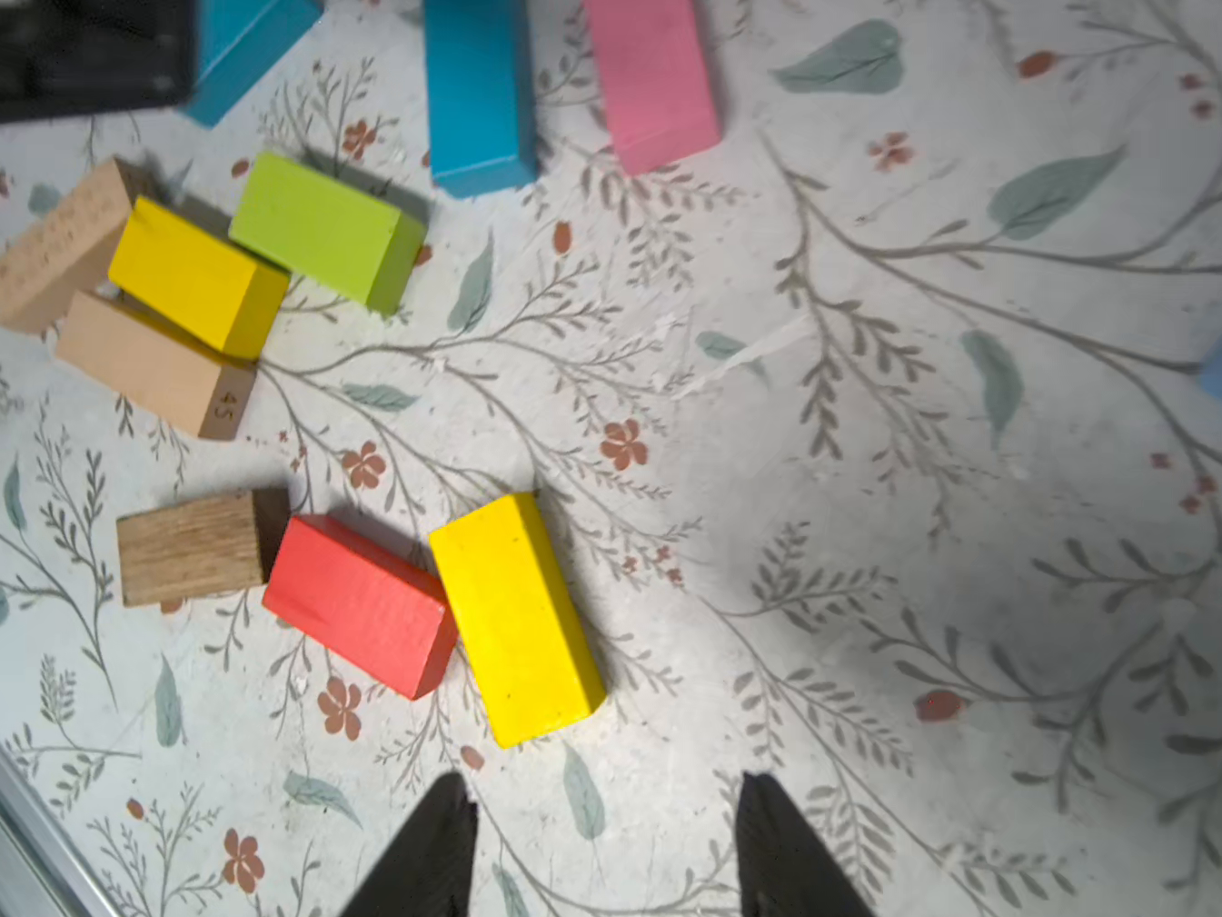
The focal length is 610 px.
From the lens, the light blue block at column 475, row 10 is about 183 mm away.
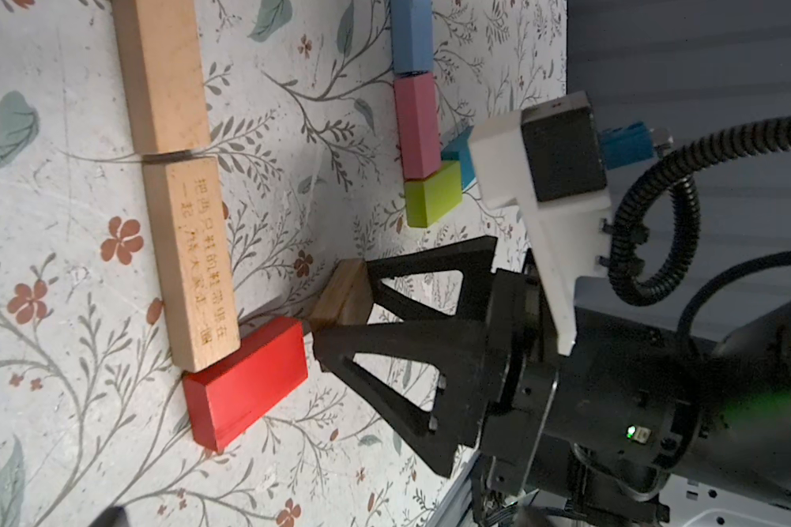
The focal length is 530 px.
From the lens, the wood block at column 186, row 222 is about 194 mm away.
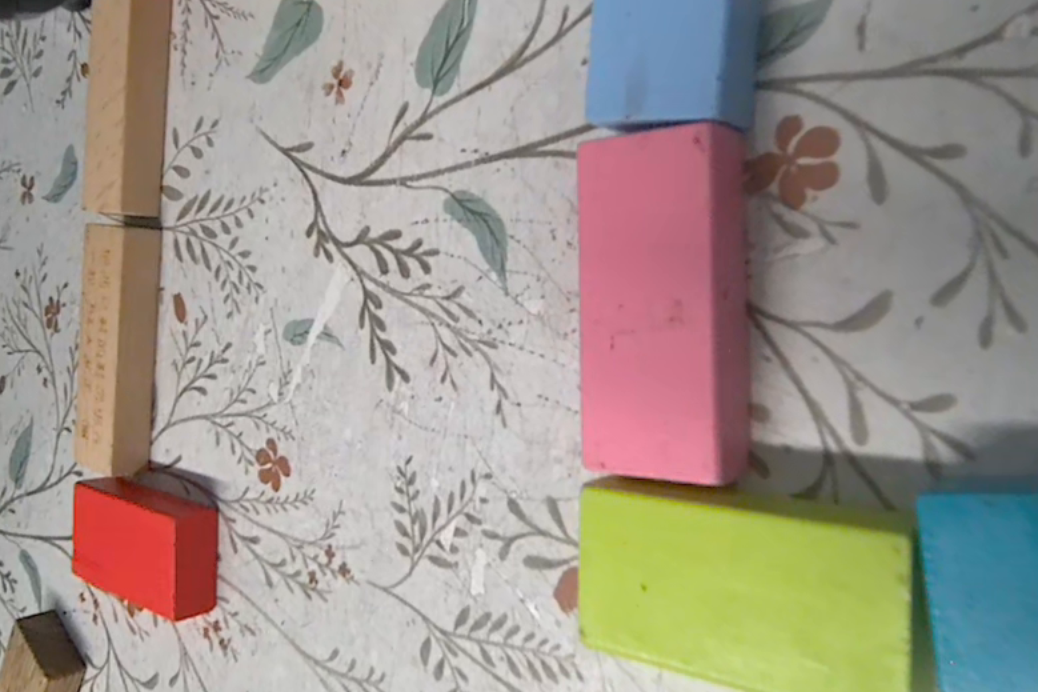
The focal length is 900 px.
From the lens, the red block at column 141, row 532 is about 274 mm away.
